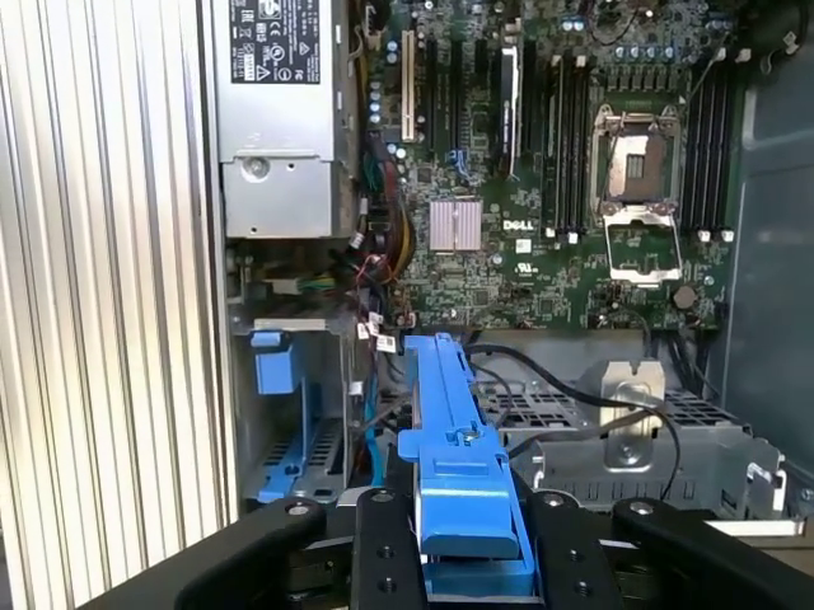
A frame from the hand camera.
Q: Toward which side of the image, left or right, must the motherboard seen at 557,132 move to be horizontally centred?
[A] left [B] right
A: [A] left
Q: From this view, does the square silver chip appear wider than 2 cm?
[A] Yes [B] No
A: [A] Yes
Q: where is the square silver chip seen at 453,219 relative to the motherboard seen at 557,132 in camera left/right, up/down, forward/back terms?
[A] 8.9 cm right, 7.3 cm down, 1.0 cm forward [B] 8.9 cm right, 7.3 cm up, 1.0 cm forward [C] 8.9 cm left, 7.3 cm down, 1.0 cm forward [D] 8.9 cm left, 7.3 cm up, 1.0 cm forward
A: [C] 8.9 cm left, 7.3 cm down, 1.0 cm forward
